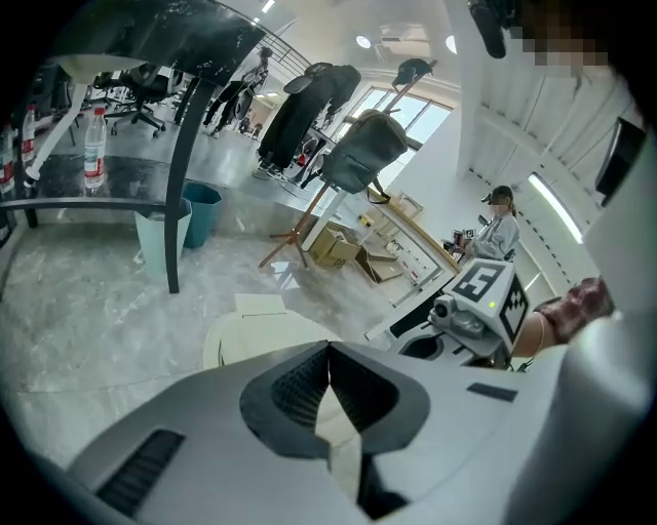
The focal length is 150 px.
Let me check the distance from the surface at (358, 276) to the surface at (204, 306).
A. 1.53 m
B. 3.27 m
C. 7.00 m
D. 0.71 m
A
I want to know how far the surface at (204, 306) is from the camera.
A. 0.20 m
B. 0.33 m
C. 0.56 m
C
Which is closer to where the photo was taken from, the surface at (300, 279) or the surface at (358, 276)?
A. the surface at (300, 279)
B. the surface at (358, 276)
A
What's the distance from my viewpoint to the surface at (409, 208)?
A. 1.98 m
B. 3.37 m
B
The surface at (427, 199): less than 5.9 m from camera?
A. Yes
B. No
A
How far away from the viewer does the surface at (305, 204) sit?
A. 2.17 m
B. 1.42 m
B
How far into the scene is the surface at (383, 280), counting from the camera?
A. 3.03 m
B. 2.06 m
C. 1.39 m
B
